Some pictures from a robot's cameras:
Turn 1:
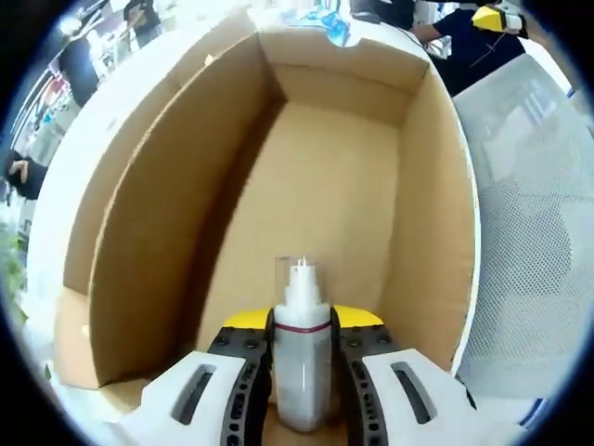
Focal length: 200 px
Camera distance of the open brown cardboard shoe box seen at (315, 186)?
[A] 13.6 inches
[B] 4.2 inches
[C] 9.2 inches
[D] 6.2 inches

[D] 6.2 inches

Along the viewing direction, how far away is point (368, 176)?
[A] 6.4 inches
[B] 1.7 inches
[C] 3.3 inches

[A] 6.4 inches

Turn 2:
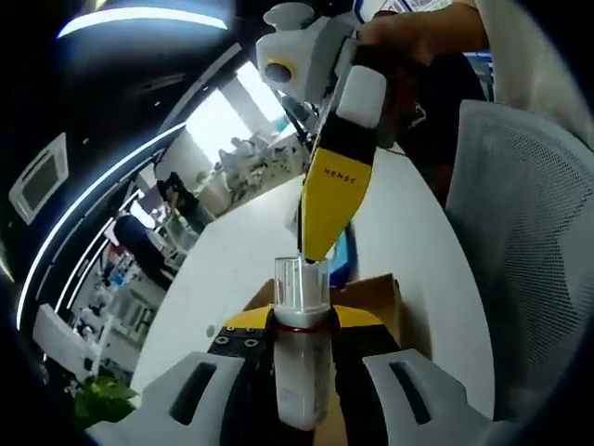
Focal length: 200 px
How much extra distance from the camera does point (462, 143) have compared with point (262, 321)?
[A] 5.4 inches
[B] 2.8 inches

[A] 5.4 inches

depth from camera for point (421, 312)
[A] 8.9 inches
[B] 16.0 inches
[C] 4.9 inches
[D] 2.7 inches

[A] 8.9 inches

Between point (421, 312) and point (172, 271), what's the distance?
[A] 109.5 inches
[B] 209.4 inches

[A] 109.5 inches

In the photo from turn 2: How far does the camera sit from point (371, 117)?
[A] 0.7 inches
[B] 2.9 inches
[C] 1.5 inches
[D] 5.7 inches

[B] 2.9 inches

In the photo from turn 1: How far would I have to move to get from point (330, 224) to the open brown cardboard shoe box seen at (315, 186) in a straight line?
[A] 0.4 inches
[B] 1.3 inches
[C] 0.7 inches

[B] 1.3 inches

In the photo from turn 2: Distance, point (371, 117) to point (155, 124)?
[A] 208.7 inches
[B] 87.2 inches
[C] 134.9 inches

[A] 208.7 inches

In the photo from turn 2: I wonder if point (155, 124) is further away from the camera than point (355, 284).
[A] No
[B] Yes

[B] Yes

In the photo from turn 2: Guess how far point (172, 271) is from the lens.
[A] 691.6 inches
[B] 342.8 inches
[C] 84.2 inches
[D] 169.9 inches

[C] 84.2 inches

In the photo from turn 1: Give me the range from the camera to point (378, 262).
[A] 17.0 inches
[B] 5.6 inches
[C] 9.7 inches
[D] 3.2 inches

[B] 5.6 inches

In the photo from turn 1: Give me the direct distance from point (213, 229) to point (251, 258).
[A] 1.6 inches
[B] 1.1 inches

[A] 1.6 inches

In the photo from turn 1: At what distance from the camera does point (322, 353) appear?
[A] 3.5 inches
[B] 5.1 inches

[A] 3.5 inches

